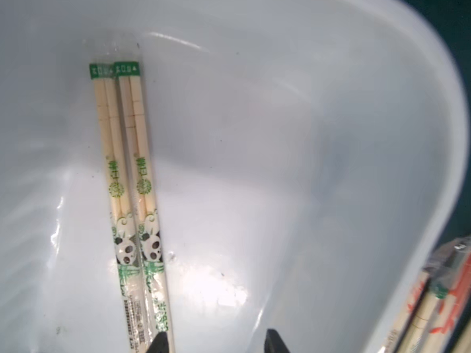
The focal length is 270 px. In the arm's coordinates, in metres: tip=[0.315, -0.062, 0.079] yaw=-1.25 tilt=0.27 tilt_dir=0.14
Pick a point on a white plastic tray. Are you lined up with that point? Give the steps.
White plastic tray: at (307, 117)
Spot straight below the gripper: (212, 243)
Error right in the picture ≈ 0.052 m
Error up in the picture ≈ 0.068 m
Picture right, in the arm's axes = (cos(yaw), sin(yaw)) = (cos(-1.25), sin(-1.25)) = (0.315, -0.949)
Picture up, in the arm's axes = (-sin(yaw), cos(yaw)) = (0.949, 0.315)
Move = error right × picture right + error up × picture up = 0.052 × (0.315, -0.949) + 0.068 × (0.949, 0.315) = (0.081, -0.028) m
Target = tip + move = (0.315, -0.062) + (0.081, -0.028) = (0.396, -0.090) m
Distance to move = √(0.081² + (-0.028)²) = 0.086 m
Lined up (within 0.02 m)? 0.086 ≥ 0.02, so no
